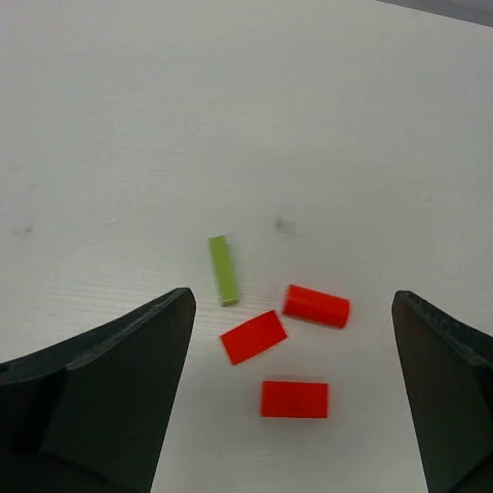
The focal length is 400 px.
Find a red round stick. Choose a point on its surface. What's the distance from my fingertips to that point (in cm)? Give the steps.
Where the fingertips would meet: at (293, 298), depth ≈ 14.9 cm
Red round stick: at (310, 305), depth ≈ 30.5 cm
Ahead = object depth − fingertip depth = 30.5 − 14.9 = 15.6 cm
Right of the fingertips ≈ 0.7 cm
Down from the fingertips ≈ 2.3 cm
Distance = √(ahead² + right² + down²) = √(15.6² + 0.7² + 2.3²) = 15.8 cm
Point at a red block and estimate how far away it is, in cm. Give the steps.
Location: (263, 331)
Edge pixels: (226, 350), (280, 323)
Apparent size = √((280 − 226)² + (350 − 323)²) = 60 px
Actual size ≈ 4.6 cm
Depth = focal length × actual size ÷ apparent size = 400 × 4.6 ÷ 60 = 30.7 cm
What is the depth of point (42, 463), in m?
0.069
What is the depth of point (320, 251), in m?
0.340
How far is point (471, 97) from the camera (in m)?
0.410
